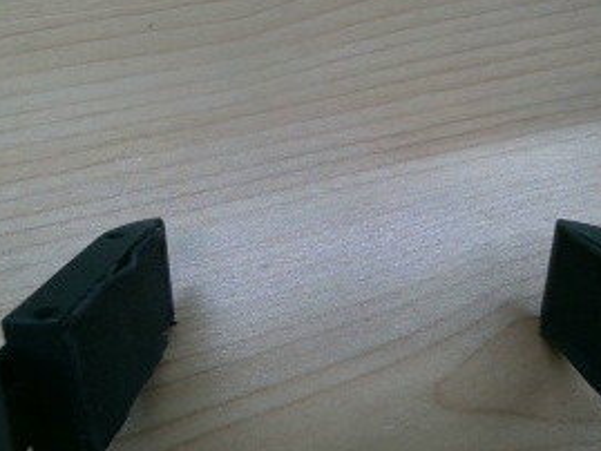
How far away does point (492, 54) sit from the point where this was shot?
Around 13.9cm.
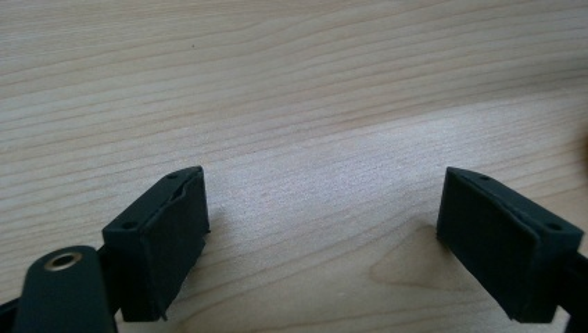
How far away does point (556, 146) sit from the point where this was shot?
Around 12.0cm.
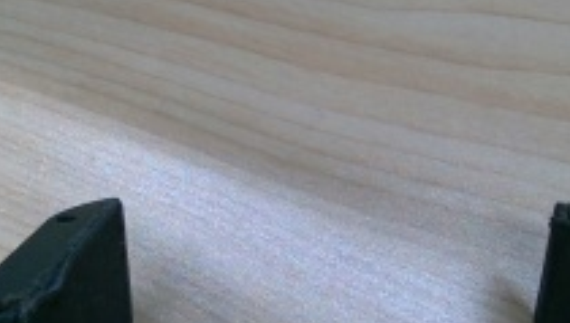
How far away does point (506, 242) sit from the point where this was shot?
Around 11.1cm.
